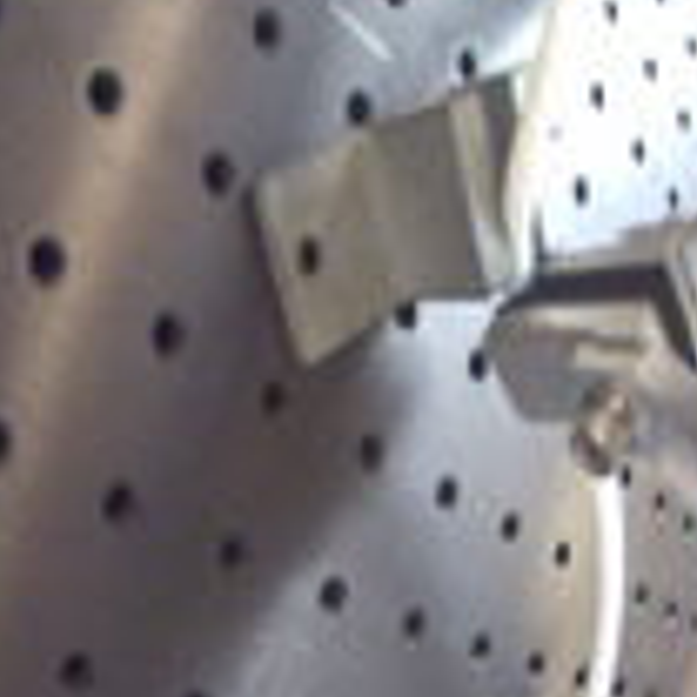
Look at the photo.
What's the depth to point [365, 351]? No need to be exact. 15 cm
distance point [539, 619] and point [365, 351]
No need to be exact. 8 cm
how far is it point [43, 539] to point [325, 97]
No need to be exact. 8 cm
